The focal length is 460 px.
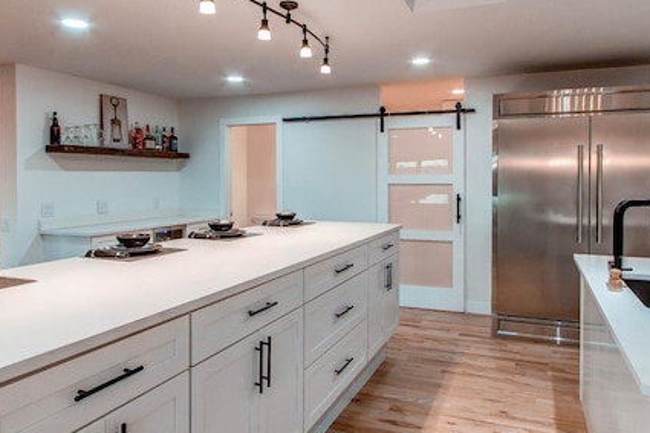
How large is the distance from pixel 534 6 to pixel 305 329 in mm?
2120

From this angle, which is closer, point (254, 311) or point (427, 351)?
point (254, 311)

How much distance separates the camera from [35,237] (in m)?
4.05

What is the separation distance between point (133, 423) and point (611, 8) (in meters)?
2.97

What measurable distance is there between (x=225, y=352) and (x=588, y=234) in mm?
3088

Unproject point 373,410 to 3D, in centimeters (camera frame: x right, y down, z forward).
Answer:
(28, 109, 270)

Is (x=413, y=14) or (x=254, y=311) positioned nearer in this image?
(x=254, y=311)

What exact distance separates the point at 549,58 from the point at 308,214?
2829 millimetres

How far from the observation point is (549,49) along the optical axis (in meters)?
3.37

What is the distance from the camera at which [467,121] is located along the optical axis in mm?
4387

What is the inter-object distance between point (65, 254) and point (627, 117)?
4.63m

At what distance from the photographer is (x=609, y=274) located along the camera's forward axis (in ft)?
6.19

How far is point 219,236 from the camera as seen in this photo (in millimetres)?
2719

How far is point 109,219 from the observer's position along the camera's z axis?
4.79m

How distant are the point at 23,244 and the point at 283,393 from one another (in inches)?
124

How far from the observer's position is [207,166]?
561cm

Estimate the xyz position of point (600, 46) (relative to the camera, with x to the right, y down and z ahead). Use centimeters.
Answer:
(202, -125, 327)

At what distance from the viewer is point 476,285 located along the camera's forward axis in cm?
450

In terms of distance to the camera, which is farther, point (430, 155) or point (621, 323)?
point (430, 155)

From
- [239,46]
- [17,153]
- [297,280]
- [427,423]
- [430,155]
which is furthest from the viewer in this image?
[430,155]

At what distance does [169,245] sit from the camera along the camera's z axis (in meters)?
2.45

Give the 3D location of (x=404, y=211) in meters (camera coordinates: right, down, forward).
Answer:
(0.83, -0.06, 4.80)

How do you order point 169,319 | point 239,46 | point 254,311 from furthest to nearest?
point 239,46 > point 254,311 > point 169,319
